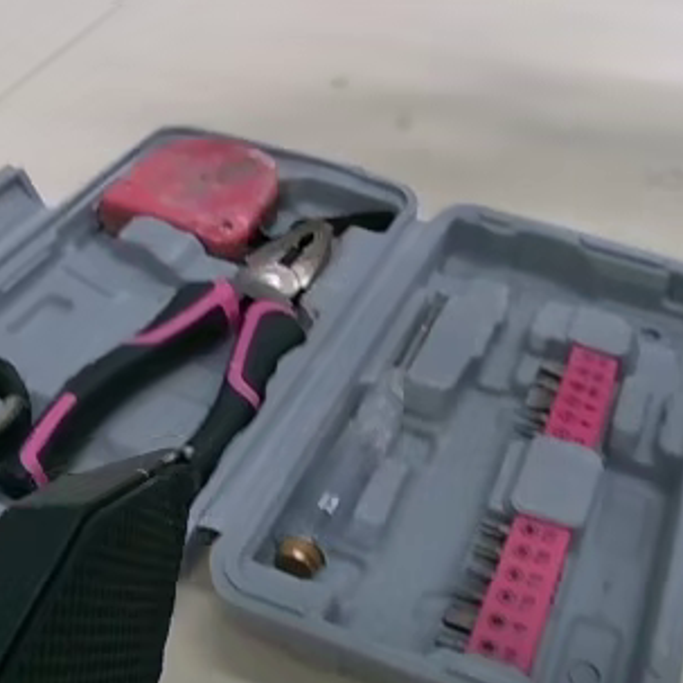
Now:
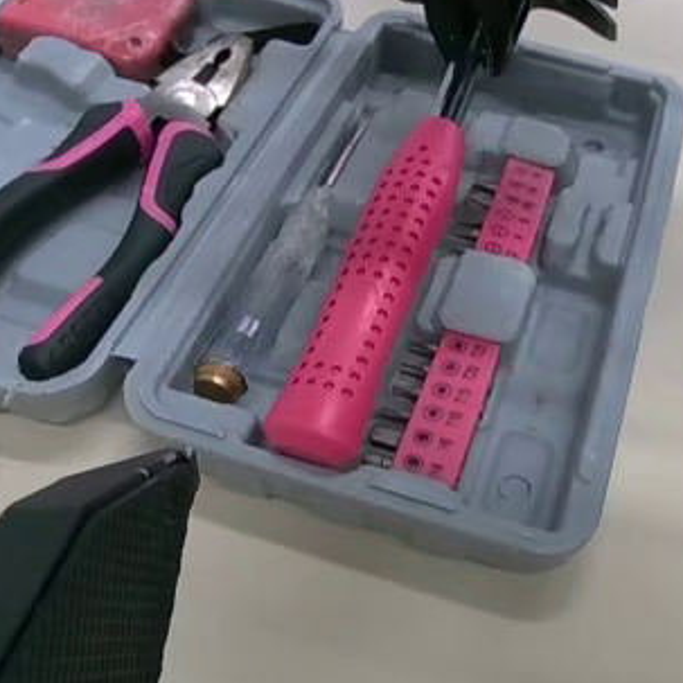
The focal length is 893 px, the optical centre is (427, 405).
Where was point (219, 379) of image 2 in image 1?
[300, 554]
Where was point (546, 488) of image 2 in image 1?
[615, 678]
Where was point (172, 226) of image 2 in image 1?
[256, 401]
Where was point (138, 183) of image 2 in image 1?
[225, 358]
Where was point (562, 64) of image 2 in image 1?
[620, 257]
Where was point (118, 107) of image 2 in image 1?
[210, 285]
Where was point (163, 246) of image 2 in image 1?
[247, 421]
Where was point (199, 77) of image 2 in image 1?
[284, 260]
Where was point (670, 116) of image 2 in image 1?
out of view
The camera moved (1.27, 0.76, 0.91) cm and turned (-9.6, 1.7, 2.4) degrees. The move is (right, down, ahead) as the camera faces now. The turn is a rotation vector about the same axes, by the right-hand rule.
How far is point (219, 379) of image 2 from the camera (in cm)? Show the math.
Same point in image 1: (300, 554)
Lens distortion: small
Without the rotation = (300, 554) rotated by (9.6, -1.7, -2.4) degrees = (278, 409)
Disparity in x = 278 − 219 = 59 px
Pixels from centre = 278 − 427 = -149 px
Depth = (focal length × move right − pixels from centre × move ahead) / disparity = (893 × 1.27 − (-149) × 0.91) / 59 = (1134.11 − (-135.59)) / 59 = 1269.7 / 59 = 21.5 cm
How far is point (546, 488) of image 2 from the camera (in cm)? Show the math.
Same point in image 1: (615, 678)
Lens distortion: small
Without the rotation = (615, 678) rotated by (9.6, -1.7, -2.4) degrees = (589, 513)
Disparity in x = 589 − 546 = 43 px
Pixels from centre = 589 − 427 = 162 px
Depth = (focal length × move right − pixels from centre × move ahead) / disparity = (893 × 1.27 − 162 × 0.91) / 43 = (1134.11 − 147.42) / 43 = 986.69 / 43 = 22.9 cm
